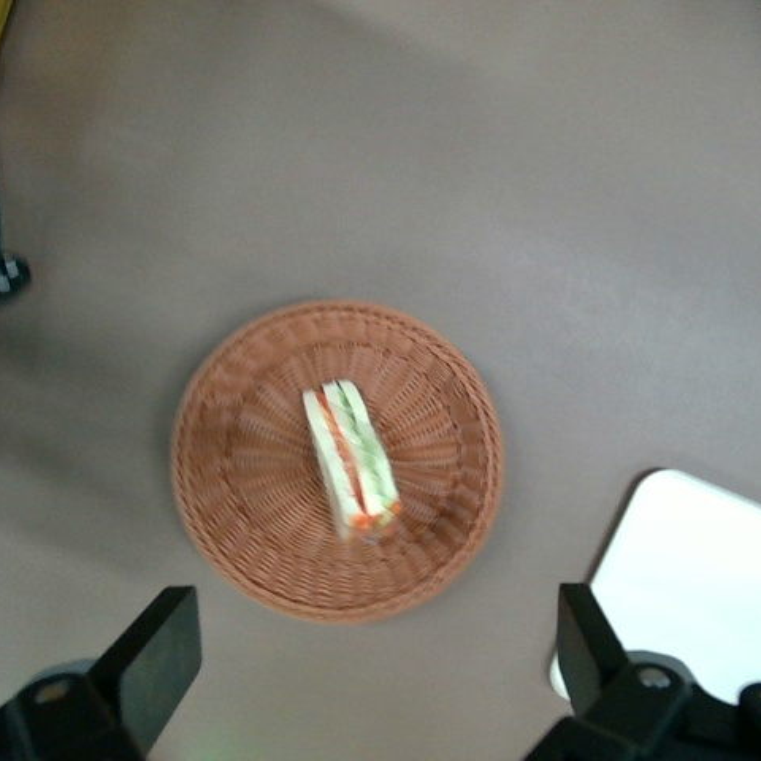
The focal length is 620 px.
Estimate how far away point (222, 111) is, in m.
0.56
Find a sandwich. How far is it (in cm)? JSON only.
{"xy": [352, 455], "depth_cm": 50.7}
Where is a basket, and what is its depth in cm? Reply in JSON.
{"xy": [244, 523], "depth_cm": 58.3}
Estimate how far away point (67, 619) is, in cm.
60.2
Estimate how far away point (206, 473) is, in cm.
56.0
